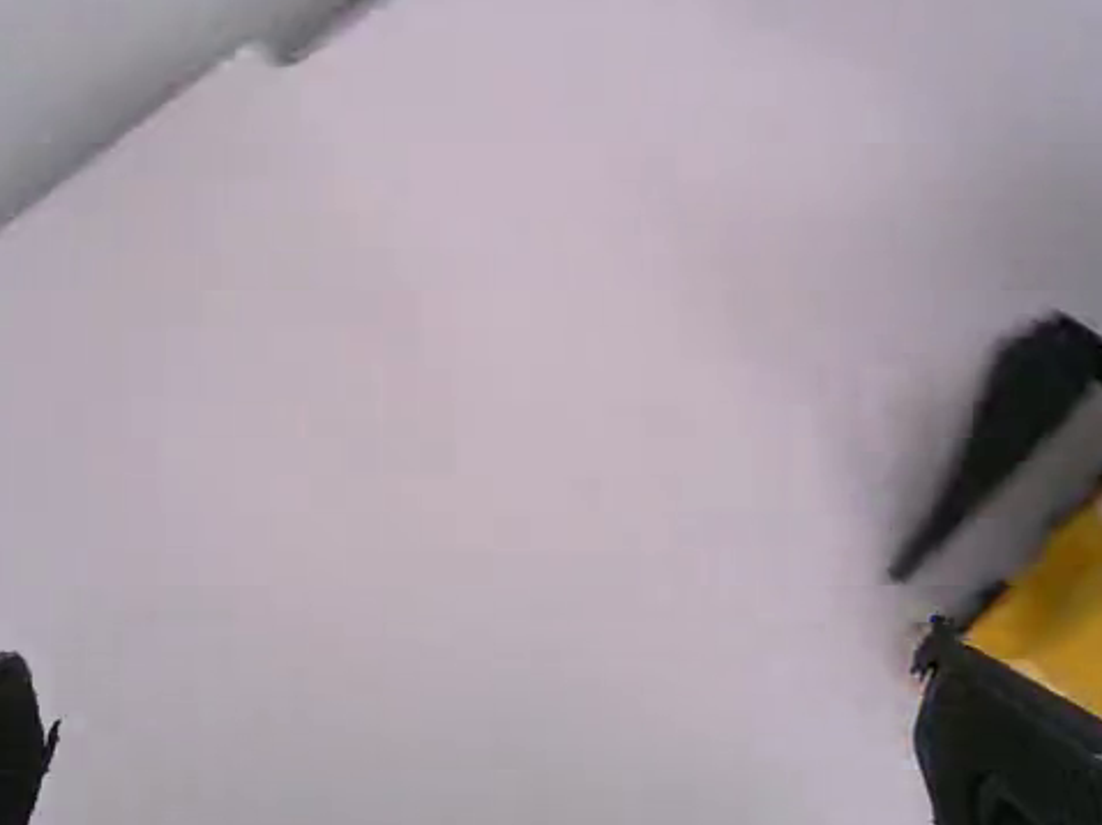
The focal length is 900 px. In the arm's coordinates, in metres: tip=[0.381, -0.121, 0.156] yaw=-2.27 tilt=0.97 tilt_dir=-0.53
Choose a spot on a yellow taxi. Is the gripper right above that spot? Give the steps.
Yellow taxi: at (1100, 623)
Where the gripper would land: (631, 795)
Gap right in the picture: about 0.119 m
Gap up in the picture: about 0.035 m
Picture right, in the arm's axes = (cos(yaw), sin(yaw)) = (cos(-2.27), sin(-2.27)) = (-0.644, -0.765)
Picture up, in the arm's axes = (-sin(yaw), cos(yaw)) = (0.765, -0.644)
Move = gap right * picture right + gap up * picture up = 0.119 * (-0.644, -0.765) + 0.035 * (0.765, -0.644) = (-0.050, -0.114) m
New position = tip + move = (0.381, -0.121) + (-0.050, -0.114) = (0.331, -0.235) m
Length of the move = sqrt((-0.050)^2 + (-0.114)^2) = 0.124 m
Lined up (within 0.02 m)? 0.124 >= 0.02, so no
